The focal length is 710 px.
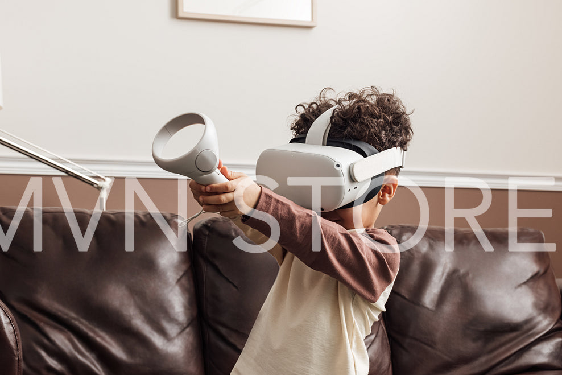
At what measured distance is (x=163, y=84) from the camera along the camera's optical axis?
8.75ft

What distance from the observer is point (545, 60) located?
3179 millimetres

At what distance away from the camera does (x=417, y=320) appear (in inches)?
84.6

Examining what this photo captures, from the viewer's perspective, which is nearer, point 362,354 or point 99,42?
point 362,354

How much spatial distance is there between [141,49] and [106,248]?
1.00m

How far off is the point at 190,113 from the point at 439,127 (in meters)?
2.21

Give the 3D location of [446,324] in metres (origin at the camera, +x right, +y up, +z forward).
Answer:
(0.50, -0.41, 2.16)

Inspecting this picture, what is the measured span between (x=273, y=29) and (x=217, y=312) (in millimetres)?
1293

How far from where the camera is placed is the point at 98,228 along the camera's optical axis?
1.95 meters

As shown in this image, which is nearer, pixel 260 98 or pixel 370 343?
pixel 370 343

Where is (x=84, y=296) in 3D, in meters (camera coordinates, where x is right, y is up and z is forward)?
(-0.52, -0.29, 1.85)

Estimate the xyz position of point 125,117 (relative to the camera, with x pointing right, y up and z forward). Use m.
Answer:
(-0.58, 0.26, 2.62)

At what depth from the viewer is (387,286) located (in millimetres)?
1121

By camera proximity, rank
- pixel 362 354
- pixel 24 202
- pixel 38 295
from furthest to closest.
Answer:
pixel 24 202
pixel 38 295
pixel 362 354

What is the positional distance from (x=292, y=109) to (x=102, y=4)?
818mm

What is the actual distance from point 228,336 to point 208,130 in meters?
1.18

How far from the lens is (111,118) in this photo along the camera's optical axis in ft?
8.55

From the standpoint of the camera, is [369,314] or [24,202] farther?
[24,202]

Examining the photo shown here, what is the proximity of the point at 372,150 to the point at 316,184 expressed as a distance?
0.13 metres

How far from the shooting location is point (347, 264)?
3.39 ft

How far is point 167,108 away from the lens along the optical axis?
267 cm

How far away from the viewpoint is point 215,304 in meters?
1.99

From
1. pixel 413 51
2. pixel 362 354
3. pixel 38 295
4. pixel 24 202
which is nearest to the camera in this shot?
pixel 362 354
